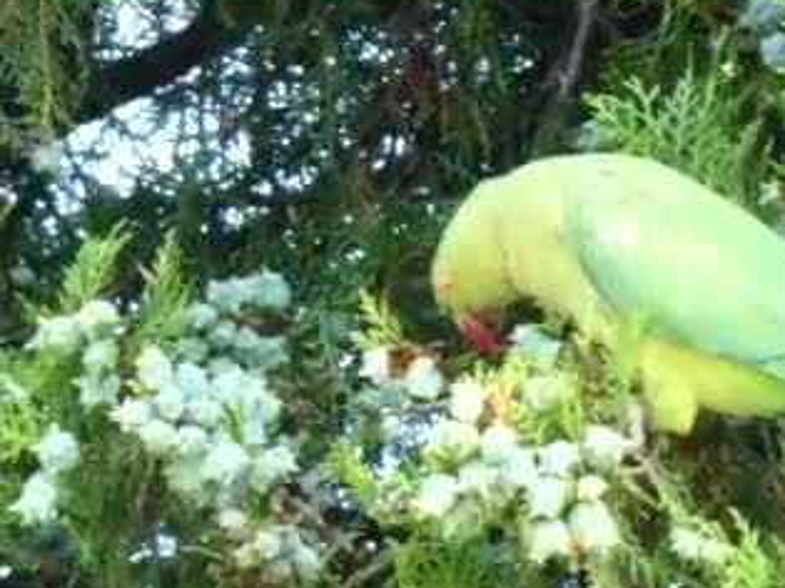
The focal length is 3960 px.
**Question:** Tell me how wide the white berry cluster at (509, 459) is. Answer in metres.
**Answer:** Approximately 0.08 m

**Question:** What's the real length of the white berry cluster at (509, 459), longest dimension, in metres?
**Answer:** Approximately 0.12 m

